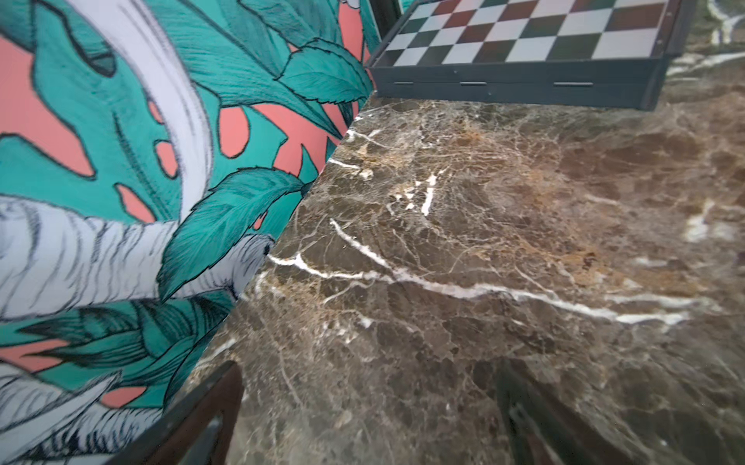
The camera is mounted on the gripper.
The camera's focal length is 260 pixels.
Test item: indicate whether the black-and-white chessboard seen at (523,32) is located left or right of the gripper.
right
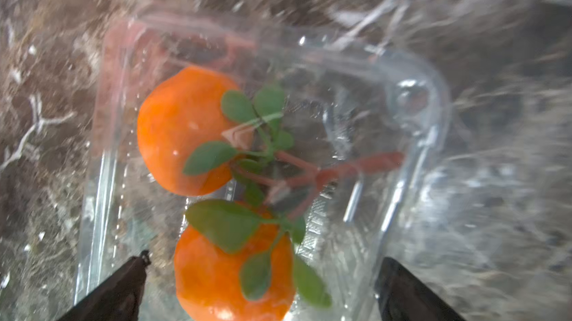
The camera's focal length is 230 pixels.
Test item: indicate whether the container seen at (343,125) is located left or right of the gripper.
right
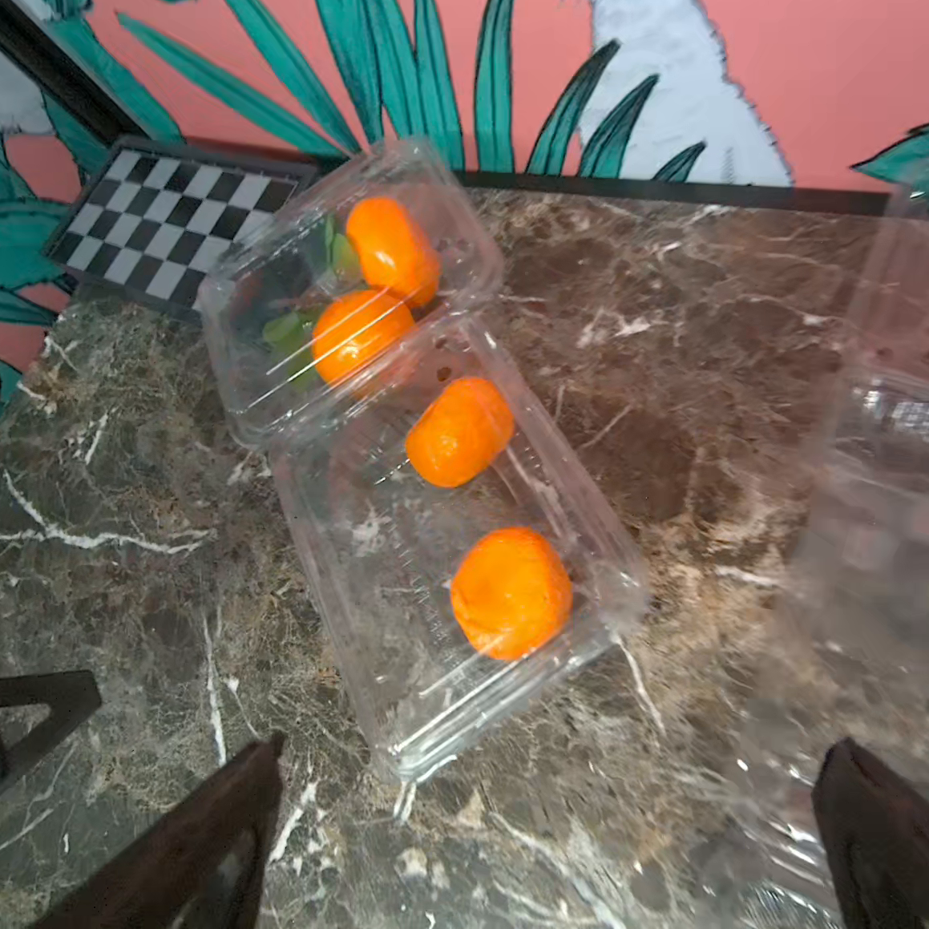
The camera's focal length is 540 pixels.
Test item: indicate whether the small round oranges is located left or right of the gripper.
left
